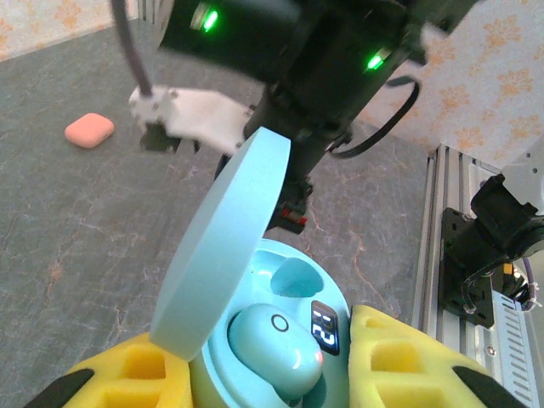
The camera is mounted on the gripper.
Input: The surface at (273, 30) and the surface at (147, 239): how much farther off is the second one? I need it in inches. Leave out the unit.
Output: 9.2
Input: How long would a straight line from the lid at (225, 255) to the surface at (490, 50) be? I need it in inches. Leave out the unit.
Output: 27.7
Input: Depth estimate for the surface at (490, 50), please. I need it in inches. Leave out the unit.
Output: 22.6
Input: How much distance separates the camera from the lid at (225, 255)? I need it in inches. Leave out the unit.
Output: 2.5
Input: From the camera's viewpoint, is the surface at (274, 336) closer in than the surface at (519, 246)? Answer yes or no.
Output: yes
